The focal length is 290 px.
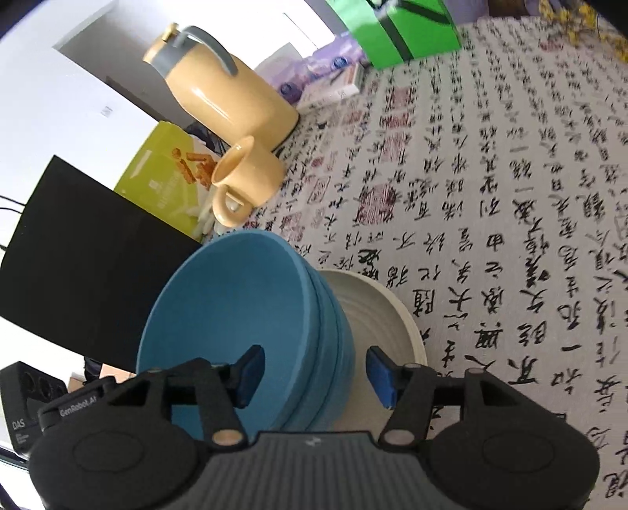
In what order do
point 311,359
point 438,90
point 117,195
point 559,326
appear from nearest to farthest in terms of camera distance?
point 311,359
point 559,326
point 438,90
point 117,195

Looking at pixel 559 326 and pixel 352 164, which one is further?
pixel 352 164

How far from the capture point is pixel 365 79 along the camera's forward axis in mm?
435

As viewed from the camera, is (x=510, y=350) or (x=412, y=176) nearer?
(x=510, y=350)

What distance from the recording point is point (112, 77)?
2553 millimetres

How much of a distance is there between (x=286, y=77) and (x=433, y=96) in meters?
0.35

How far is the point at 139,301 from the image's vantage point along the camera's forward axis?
1.330ft

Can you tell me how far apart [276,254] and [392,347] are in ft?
0.35

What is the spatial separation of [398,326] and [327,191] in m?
0.22

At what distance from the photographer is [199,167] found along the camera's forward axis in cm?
53.5

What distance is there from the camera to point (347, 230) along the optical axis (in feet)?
1.01

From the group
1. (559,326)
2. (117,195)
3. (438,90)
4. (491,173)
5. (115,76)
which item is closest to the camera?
(559,326)

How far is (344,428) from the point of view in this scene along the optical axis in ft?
0.70

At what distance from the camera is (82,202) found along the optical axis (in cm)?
32.4

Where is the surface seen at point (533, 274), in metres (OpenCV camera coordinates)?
(0.164, -0.007, 0.174)

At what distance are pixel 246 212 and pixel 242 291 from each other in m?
0.26

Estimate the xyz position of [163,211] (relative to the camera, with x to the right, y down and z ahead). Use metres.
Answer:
(-0.272, -0.130, 0.466)

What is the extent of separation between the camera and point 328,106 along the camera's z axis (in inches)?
18.17

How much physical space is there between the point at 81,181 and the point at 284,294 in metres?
0.39

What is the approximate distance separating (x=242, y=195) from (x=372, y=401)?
1.125ft

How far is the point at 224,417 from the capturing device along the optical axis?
0.06 metres

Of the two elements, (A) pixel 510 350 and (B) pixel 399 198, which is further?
(B) pixel 399 198

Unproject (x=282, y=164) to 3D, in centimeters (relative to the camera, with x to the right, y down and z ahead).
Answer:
(-5.4, -19.9, 45.7)
